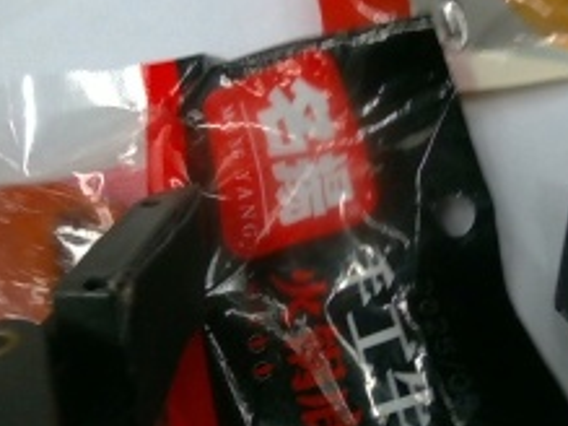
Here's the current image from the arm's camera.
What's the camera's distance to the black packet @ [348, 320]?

around 9.7 centimetres

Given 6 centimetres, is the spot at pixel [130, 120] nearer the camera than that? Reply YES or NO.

NO

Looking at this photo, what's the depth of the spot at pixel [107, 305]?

around 6.4 centimetres

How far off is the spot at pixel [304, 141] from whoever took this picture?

around 11.5 centimetres

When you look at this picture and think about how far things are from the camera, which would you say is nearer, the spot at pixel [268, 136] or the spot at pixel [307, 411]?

the spot at pixel [307, 411]

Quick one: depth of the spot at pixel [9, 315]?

around 9.6 centimetres

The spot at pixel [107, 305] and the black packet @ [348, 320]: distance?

around 4.6 centimetres

